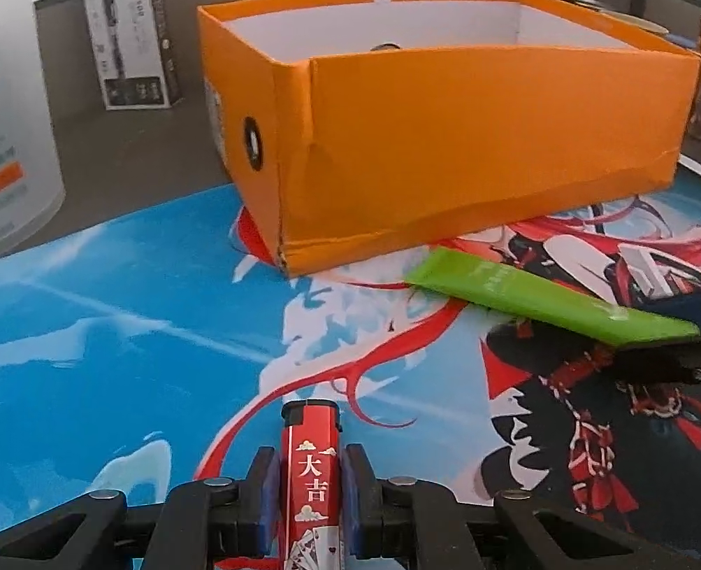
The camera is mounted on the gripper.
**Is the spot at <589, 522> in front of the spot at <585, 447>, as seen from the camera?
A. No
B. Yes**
B

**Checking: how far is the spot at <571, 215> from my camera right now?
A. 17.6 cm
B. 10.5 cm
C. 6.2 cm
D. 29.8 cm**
D

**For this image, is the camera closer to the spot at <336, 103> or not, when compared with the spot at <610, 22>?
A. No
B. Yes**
B

